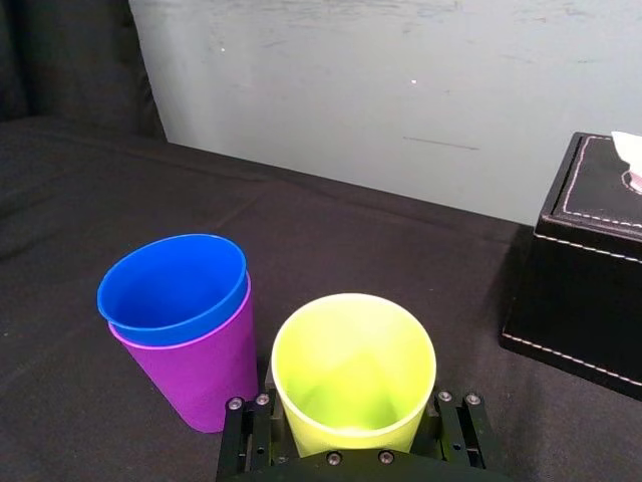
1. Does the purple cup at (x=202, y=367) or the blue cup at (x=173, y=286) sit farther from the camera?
The blue cup.
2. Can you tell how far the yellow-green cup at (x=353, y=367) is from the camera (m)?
Around 0.184 metres.
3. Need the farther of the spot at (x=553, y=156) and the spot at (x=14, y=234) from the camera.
The spot at (x=553, y=156).
